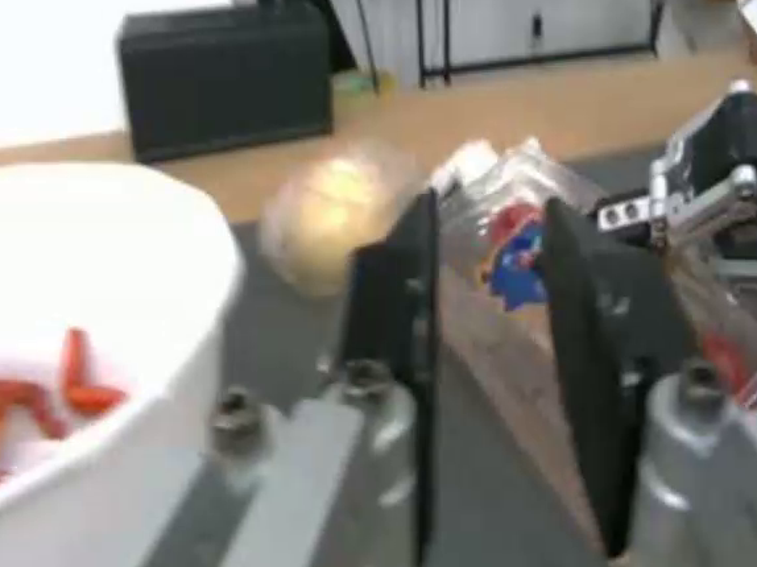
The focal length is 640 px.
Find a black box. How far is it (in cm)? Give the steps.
Location: (216, 79)
Edge pixels: (123, 89), (328, 74)
Size in pixels = sqrt((328 - 123)**2 + (89 - 74)**2) = 206 px
Physical size ~ 19.6 cm
Distance from the camera = focal length * physical size / size in pixels = 640 * 19.6 / 206 = 60.9 cm
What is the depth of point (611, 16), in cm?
354.5
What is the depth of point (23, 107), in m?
0.699
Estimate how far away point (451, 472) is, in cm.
30.4
